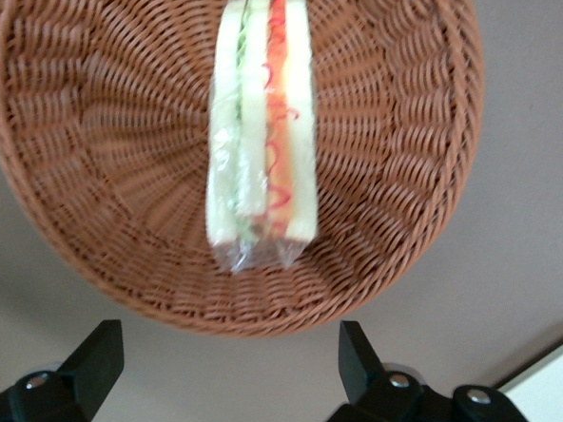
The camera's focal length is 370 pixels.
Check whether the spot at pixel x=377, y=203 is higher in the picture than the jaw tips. yes
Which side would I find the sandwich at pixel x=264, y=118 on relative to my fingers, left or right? right
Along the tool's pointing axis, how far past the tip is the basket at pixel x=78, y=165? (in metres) about 0.117 m
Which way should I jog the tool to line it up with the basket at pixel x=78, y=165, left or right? left
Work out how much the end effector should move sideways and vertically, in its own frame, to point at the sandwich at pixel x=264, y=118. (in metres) 0.014 m right, 0.091 m up
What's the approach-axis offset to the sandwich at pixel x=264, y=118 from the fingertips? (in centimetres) about 2.1 cm
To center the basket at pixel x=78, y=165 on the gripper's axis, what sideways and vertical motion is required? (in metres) 0.120 m left, 0.065 m up
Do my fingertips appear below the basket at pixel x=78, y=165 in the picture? yes
